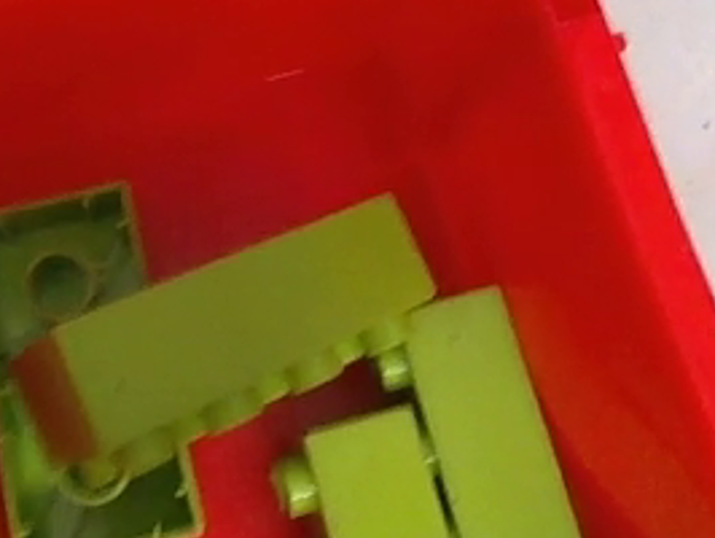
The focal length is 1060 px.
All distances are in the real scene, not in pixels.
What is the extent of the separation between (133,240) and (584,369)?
8.1cm

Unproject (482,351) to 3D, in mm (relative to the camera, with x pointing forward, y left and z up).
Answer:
(189, -21, -14)

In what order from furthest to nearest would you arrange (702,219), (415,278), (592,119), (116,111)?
(702,219), (116,111), (415,278), (592,119)

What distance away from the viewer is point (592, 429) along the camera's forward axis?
0.592 feet

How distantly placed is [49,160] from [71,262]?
28 millimetres

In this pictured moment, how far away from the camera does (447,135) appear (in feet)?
0.665

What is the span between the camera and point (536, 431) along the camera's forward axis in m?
0.188

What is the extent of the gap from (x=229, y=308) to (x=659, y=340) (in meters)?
0.062

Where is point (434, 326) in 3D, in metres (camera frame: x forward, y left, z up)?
(0.188, -0.013, -0.010)

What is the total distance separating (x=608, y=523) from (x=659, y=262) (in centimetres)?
5.3

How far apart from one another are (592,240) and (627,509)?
0.147 feet

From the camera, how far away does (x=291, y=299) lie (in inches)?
6.60

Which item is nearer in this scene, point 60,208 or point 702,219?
point 60,208

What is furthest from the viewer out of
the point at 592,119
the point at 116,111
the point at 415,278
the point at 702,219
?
the point at 702,219

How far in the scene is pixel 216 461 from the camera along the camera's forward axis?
20.8cm

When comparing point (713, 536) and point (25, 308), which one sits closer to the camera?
point (713, 536)

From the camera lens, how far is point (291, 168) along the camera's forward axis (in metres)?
0.220

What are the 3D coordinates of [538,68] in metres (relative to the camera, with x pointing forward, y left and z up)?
(0.162, -0.027, 0.031)

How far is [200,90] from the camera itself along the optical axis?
213 mm

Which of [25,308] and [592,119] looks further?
[25,308]

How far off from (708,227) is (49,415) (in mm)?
149

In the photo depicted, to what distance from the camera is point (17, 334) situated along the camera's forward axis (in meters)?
0.190

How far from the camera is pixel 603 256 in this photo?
0.527ft
